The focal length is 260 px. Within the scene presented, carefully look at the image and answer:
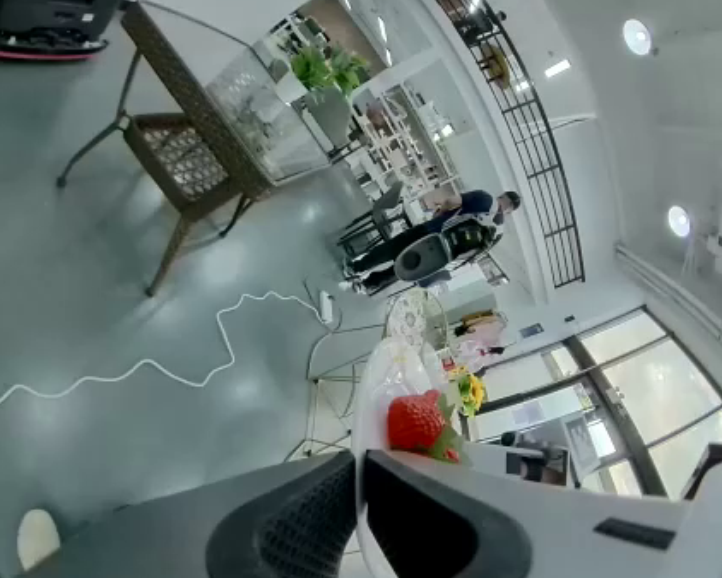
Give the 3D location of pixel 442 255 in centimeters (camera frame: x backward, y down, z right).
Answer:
(-203.1, -27.5, 64.6)

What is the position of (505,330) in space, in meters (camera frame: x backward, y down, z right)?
(-4.935, 0.810, 3.017)

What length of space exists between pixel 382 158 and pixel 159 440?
504.2 centimetres

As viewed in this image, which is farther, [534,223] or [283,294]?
[534,223]

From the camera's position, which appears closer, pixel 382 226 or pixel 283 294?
pixel 283 294

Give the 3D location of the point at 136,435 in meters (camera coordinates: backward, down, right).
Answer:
(-0.516, 0.394, -0.645)

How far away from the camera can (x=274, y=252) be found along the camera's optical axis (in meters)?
1.564

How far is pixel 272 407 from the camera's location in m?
1.014

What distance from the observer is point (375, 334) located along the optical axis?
2.333m

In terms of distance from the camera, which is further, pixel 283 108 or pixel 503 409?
pixel 503 409

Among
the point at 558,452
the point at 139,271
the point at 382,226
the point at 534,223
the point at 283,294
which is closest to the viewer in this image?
the point at 558,452

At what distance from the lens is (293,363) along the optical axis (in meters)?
1.261

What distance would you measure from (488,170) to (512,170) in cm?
44.0

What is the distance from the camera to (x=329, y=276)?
2.077 meters

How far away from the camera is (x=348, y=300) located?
2.184 metres

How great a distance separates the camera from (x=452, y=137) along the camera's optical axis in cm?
445.6

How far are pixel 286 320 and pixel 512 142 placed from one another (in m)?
4.981

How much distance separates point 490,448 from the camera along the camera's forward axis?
174 mm

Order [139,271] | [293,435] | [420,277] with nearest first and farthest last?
[139,271] < [293,435] < [420,277]

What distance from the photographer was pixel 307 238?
6.641ft

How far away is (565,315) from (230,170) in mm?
6160

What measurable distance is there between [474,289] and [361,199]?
2.912 metres

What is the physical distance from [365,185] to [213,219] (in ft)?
13.435
